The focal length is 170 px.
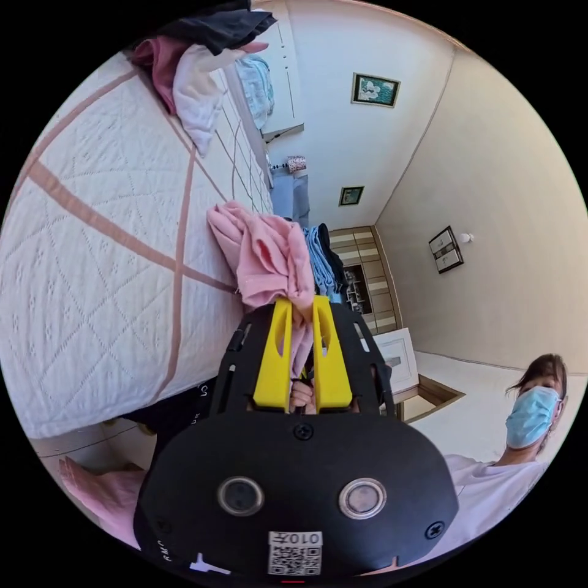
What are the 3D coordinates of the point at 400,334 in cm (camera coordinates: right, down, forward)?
(136.0, 46.2, 195.9)

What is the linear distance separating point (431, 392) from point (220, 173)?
278.3cm

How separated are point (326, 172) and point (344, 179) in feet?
1.111

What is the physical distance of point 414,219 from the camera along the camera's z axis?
220.5cm

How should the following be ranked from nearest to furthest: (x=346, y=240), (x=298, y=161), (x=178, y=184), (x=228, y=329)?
1. (x=178, y=184)
2. (x=228, y=329)
3. (x=298, y=161)
4. (x=346, y=240)

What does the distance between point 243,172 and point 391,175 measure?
9.399ft

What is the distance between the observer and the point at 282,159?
174.3 cm

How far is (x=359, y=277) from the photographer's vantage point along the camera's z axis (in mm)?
3632

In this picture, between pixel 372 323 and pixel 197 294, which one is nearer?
pixel 197 294

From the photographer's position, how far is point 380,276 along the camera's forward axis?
356.6 cm

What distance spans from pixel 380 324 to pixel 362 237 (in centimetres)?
202.5

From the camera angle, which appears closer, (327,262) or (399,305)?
(327,262)

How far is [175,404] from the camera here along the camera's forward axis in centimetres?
24.0

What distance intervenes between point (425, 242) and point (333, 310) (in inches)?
116.87

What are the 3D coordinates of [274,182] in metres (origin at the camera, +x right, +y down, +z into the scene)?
(-0.266, -1.460, 1.855)

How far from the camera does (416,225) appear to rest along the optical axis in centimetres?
220.6

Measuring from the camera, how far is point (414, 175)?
71.22 inches

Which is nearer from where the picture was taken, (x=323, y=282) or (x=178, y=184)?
(x=178, y=184)

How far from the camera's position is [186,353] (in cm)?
15.2

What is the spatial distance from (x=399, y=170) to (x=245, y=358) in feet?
10.789

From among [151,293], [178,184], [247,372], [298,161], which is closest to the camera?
[247,372]

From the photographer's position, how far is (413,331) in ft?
9.508

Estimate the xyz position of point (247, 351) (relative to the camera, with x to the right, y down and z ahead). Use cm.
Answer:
(-2.3, 2.6, 8.1)
